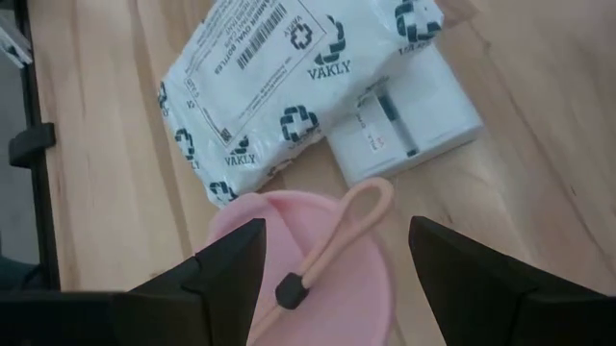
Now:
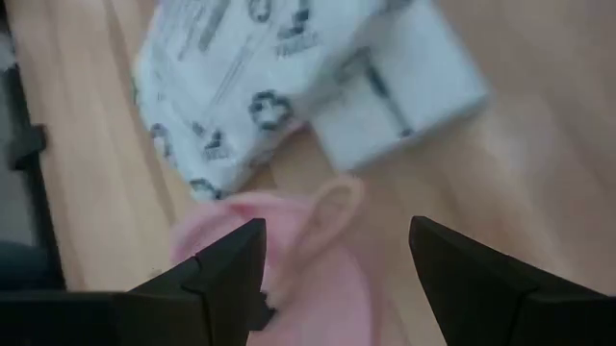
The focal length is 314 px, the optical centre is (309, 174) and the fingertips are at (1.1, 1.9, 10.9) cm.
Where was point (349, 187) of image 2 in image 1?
[380, 188]
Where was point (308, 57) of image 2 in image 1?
[339, 80]
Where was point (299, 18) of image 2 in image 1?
[337, 48]
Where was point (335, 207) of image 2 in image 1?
[364, 205]
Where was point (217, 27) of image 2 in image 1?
[258, 48]
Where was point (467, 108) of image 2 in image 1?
[466, 134]
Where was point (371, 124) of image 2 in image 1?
[381, 143]
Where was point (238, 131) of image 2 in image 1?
[264, 139]
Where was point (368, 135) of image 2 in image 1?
[378, 151]
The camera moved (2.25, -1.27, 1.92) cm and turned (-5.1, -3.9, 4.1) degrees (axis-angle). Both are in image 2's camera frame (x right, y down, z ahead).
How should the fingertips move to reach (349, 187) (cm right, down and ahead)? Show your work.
Match in image 1: (380, 188)
Lens distortion: small
Corrected for the turn = (380, 188) rotated by (5.1, 3.9, -4.1) degrees = (403, 154)
Parallax in x = 403 − 349 = 54 px
Pixels from centre = 403 − 309 = 94 px
Depth = (focal length × move right − pixels from centre × move ahead) / parallax = (314 × 2.25 − 94 × 1.92) / 54 = (706.5 − 180.48) / 54 = 526.02 / 54 = 9.7 cm
Right of the camera = (x − centre x) × depth / focal length = (349 − 309) × 9.7 / 314 = 1.2 cm
Down from the camera = (y − centre y) × depth / focal length = (187 − 174) × 9.7 / 314 = 0.4 cm
From the fingertips = (right, down, depth) − fingertips = (1.2, 0.4, 9.7) − (1.1, 1.9, 10.9) = (0.1, -1.5, -1.2) cm
Between the fingers? maybe
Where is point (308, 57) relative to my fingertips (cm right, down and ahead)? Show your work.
Match in image 1: (339, 80)
Lens distortion: small
Corrected for the turn = (339, 80) rotated by (5.1, 3.9, -4.1) degrees = (354, 45)
Parallax in x = 354 − 308 = 46 px
Pixels from centre = 354 − 309 = 45 px
Depth = (focal length × move right − pixels from centre × move ahead) / parallax = (314 × 2.25 − 45 × 1.92) / 46 = (706.5 − 86.4) / 46 = 620.1 / 46 = 13.5 cm
Right of the camera = (x − centre x) × depth / focal length = (308 − 309) × 13.5 / 314 = 0.0 cm
Down from the camera = (y − centre y) × depth / focal length = (57 − 174) × 13.5 / 314 = -5.0 cm
From the fingertips = (right, down, depth) − fingertips = (0.0, -5.0, 13.5) − (1.1, 1.9, 10.9) = (-1.1, -6.9, 2.6) cm
Between the fingers? no
